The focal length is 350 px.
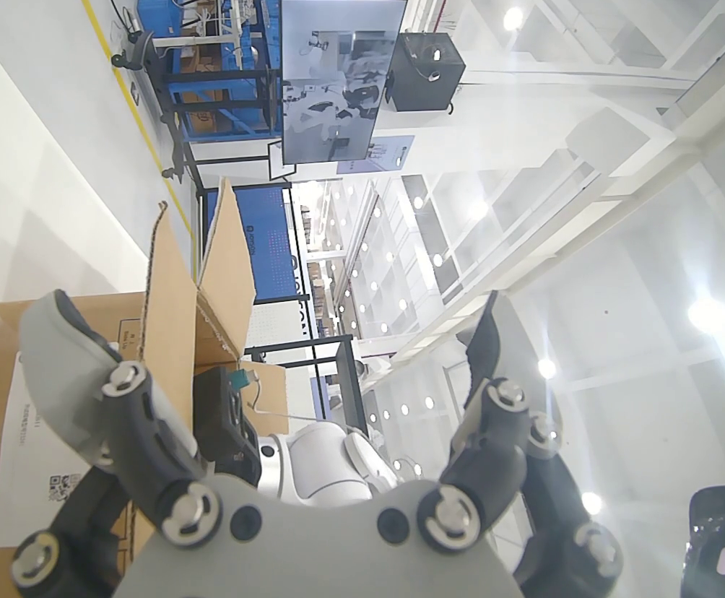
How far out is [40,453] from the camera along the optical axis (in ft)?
0.65

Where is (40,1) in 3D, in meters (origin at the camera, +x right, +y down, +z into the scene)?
(-1.309, -1.226, 1.101)

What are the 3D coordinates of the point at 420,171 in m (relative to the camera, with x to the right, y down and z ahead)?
(0.692, -1.514, 4.129)

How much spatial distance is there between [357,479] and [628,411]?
5097mm

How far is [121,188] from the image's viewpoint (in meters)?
1.83

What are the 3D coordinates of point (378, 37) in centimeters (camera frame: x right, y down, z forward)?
(12.2, -186.5, 235.1)

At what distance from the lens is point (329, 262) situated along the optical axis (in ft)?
20.75

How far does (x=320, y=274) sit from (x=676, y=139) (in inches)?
196.38

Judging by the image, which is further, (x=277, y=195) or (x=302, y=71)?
(x=277, y=195)

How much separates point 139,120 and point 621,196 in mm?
5106

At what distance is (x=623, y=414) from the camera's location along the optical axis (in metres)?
4.30

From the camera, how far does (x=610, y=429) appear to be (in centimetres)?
440.2

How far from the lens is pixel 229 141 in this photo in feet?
10.35

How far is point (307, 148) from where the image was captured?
306.7 centimetres

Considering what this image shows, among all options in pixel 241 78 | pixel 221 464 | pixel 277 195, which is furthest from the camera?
pixel 277 195

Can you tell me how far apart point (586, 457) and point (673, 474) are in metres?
0.88

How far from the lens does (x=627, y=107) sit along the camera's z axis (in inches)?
152.67

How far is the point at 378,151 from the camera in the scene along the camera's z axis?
3665mm

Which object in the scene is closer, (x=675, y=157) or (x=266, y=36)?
(x=266, y=36)

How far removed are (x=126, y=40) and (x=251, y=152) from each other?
1511mm

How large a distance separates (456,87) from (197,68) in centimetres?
256.4

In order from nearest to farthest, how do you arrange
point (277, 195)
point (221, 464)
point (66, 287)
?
1. point (221, 464)
2. point (66, 287)
3. point (277, 195)

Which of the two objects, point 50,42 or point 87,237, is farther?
point 50,42
